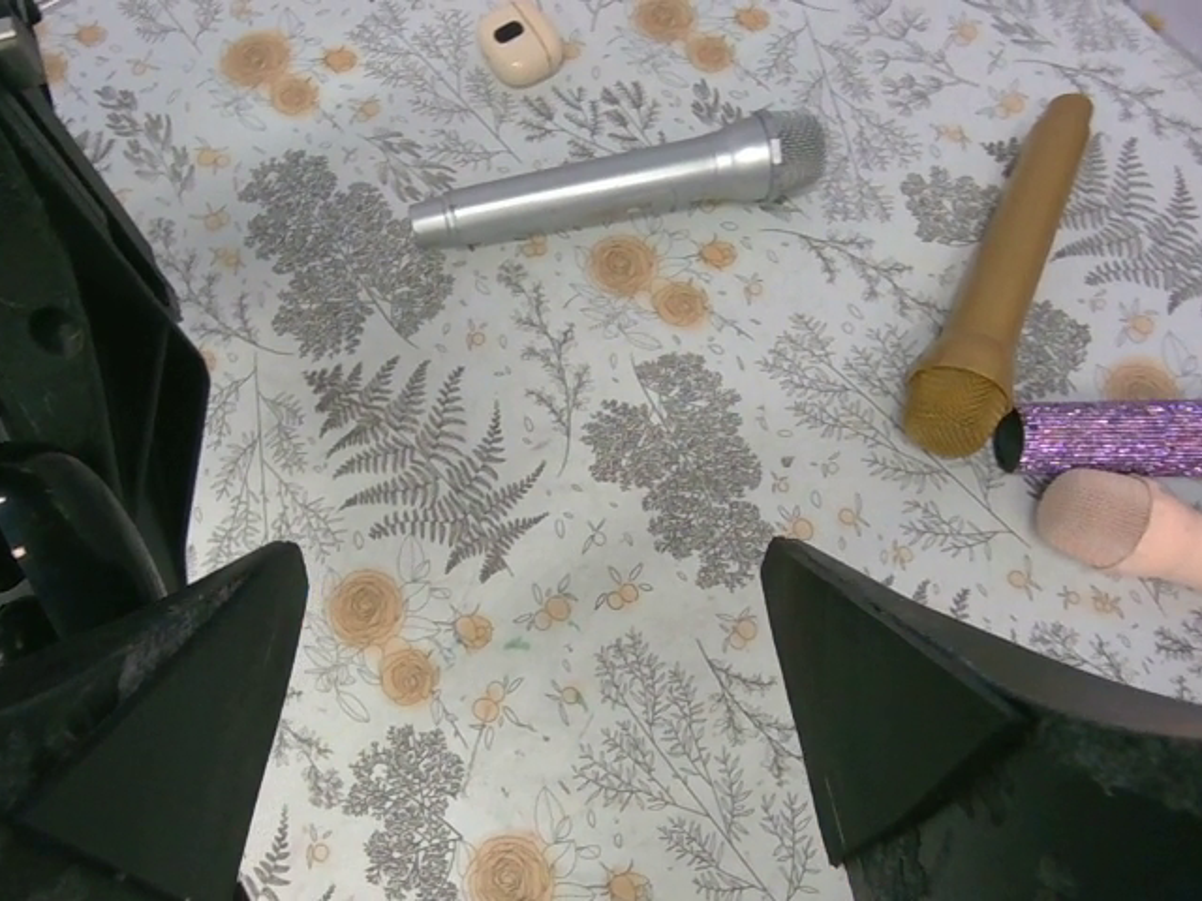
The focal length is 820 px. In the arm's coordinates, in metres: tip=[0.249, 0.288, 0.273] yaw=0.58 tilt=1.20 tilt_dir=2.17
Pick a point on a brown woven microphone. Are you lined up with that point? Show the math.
Brown woven microphone: pixel (958, 383)
Spot straight below the gripper: (565, 666)
Error right in the picture ≈ 0.194 m
Error up in the picture ≈ 0.129 m
Picture right, in the arm's axes = (cos(yaw), sin(yaw)) = (cos(0.58), sin(0.58)) = (0.836, 0.548)
Picture up, in the arm's axes = (-sin(yaw), cos(yaw)) = (-0.548, 0.836)
Move = error right × picture right + error up × picture up = 0.194 × (0.836, 0.548) + 0.129 × (-0.548, 0.836) = (0.091, 0.214) m
Goal = tip + move = (0.249, 0.288) + (0.091, 0.214) = (0.340, 0.502) m
Distance to move = √(0.091² + 0.214²) = 0.233 m
Lined up (within 0.02 m)? 0.233 ≥ 0.02, so no
